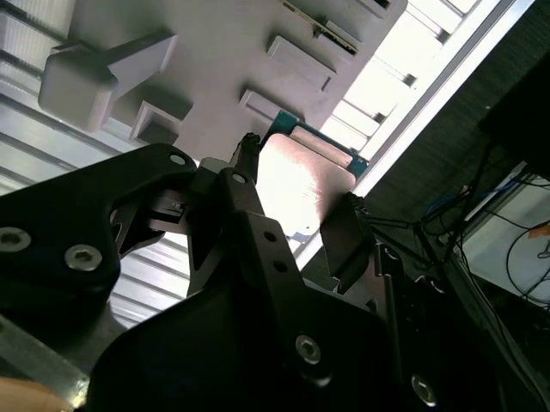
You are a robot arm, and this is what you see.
How far apart are the point at <507, 81> and the point at <256, 71> in real space, point to point (m)? Number only.
1.123
please estimate depth for the point at <309, 222>
(in m) Number only.
0.156
Is the point at <423, 376> more distant from the camera than 0.028 m? (Y/N)
Y
Is the point at <386, 96> nearer the camera than the point at <498, 380>, or is it the reverse?
point at <498, 380>
